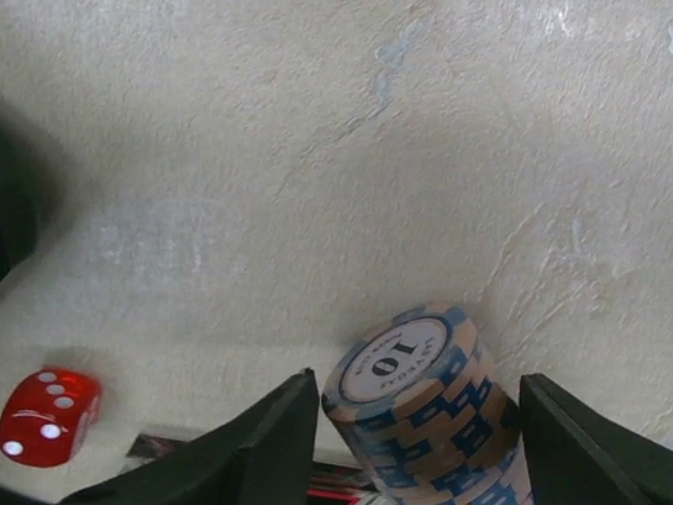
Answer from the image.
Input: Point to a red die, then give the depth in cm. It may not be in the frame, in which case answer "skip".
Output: (45, 413), 17 centimeters
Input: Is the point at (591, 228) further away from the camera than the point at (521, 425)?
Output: Yes.
